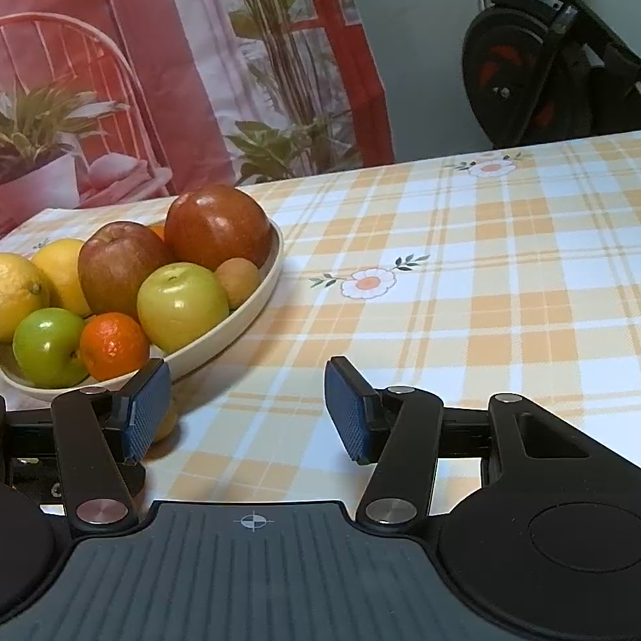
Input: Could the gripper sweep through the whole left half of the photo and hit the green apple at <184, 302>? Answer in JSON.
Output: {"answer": "yes"}
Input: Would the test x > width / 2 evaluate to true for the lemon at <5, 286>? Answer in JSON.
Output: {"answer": "no"}
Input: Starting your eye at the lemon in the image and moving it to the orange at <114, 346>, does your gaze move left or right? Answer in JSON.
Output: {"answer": "right"}
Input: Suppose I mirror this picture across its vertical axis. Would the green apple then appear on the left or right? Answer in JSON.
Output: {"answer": "right"}
